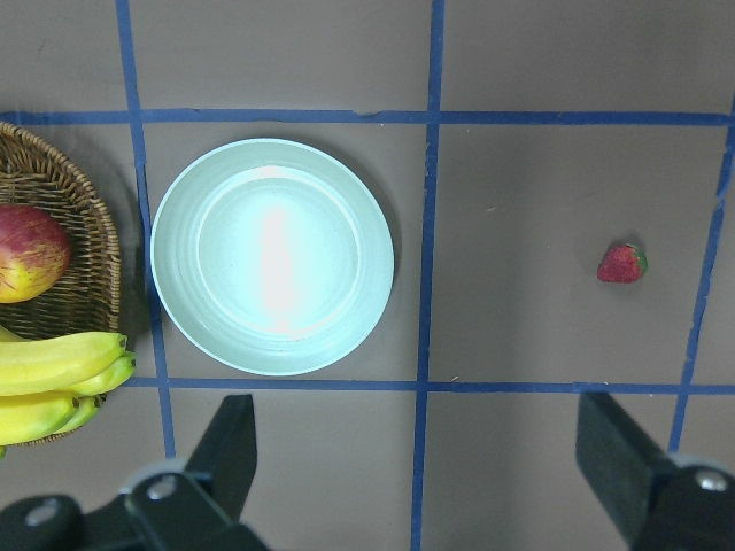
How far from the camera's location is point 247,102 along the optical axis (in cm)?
42.7

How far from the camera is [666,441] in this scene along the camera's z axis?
50.4cm

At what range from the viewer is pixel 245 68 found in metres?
0.420

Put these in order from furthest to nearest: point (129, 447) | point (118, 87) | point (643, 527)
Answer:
point (129, 447) → point (118, 87) → point (643, 527)

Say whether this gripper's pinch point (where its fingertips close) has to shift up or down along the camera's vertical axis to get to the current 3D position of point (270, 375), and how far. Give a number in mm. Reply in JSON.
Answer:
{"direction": "down", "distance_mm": 55}

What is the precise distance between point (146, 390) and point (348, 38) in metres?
0.359

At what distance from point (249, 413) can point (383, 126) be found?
33.4cm

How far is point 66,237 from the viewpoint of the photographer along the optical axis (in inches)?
17.07

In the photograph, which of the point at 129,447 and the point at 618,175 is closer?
the point at 618,175

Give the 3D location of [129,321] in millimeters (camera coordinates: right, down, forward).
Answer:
(-221, 43, 480)

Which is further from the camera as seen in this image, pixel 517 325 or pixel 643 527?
pixel 517 325

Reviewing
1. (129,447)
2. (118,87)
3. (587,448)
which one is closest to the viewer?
(587,448)

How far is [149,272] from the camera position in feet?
1.533

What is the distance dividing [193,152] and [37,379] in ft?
0.678

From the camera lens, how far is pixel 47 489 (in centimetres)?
53.1

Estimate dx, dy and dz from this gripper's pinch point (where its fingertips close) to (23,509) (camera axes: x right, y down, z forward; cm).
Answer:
(-7.3, 0.2, -6.7)

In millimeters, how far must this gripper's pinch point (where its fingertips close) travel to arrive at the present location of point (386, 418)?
356

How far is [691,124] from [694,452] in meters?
0.305

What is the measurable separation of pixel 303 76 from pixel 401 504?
0.406 meters

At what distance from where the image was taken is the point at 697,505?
92 millimetres

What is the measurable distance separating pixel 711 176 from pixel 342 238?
30.5 centimetres

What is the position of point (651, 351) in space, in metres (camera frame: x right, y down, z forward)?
(0.246, 0.070, 0.479)

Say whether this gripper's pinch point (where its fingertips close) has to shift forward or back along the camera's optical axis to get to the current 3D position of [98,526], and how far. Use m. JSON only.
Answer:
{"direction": "back", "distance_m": 0.062}

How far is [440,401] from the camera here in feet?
1.628

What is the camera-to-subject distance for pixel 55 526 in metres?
0.089

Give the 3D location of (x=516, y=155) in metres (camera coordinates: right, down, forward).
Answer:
(0.113, -0.096, 0.435)

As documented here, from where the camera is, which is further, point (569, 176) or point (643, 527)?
point (569, 176)
